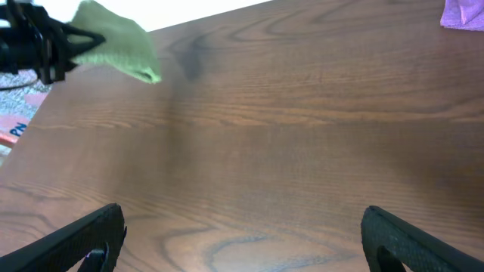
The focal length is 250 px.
What forward distance along the gripper's axis separates the fingertips from the purple cloth at (463, 16), in cm? 31.3 centimetres.
Which way should you move, and how far in each direction, so you point directly at the purple cloth at (463, 16), in cm? 31.3 centimetres right, then 8.1 centimetres up.
